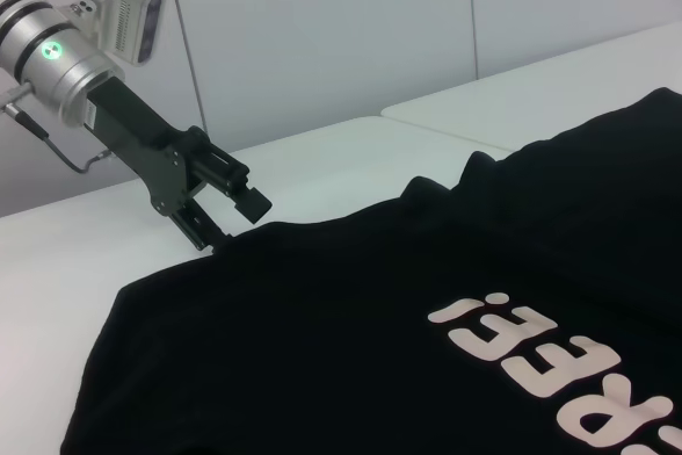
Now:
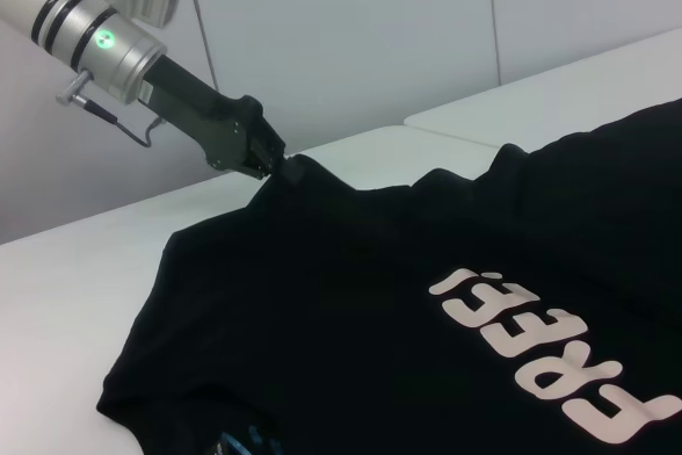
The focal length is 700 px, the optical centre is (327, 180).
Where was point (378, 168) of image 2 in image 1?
[357, 161]
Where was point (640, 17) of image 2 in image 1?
[617, 12]
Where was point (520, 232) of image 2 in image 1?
[497, 226]
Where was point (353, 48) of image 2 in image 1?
[332, 40]
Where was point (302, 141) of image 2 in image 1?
[281, 133]
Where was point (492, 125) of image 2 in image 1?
[470, 119]
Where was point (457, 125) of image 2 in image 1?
[436, 119]
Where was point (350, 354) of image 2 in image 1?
[329, 348]
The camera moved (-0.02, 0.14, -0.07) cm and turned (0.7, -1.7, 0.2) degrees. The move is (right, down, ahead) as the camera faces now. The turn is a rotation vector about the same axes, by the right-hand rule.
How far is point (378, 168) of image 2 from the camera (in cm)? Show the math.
Match in image 1: (357, 161)
Lens distortion: small
With the camera's turn undone = (357, 161) rotated by (-0.7, 1.7, -0.2) degrees = (378, 169)
Disparity in y = 169 − 168 = 1 px, too small to triangulate
Estimated depth ≈ 73.2 cm
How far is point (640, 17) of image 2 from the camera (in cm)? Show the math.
Match in image 1: (617, 12)
Lens distortion: small
With the camera's turn undone = (617, 12) rotated by (-0.7, 1.7, -0.2) degrees = (640, 18)
Disparity in y = 18 − 17 = 1 px, too small to triangulate
Estimated depth ≈ 108.4 cm
